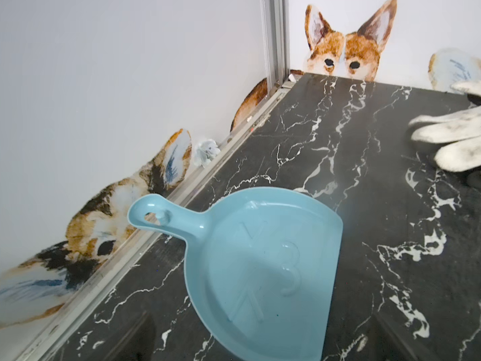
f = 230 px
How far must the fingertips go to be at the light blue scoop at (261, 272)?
11.1 centimeters
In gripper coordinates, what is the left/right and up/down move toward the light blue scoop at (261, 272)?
0.3 centimeters to the left and 6.1 centimeters down
